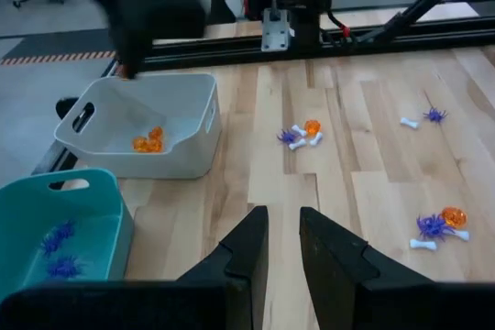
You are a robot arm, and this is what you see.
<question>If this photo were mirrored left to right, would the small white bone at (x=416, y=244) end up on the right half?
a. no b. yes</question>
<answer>a</answer>
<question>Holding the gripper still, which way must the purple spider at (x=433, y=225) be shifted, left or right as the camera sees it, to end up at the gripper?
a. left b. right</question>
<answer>a</answer>
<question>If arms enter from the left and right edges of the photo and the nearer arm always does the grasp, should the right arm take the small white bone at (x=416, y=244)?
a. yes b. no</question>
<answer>a</answer>
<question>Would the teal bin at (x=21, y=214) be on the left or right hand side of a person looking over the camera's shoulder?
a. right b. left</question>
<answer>b</answer>
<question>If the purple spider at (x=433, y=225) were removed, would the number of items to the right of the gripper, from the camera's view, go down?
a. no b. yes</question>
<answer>b</answer>
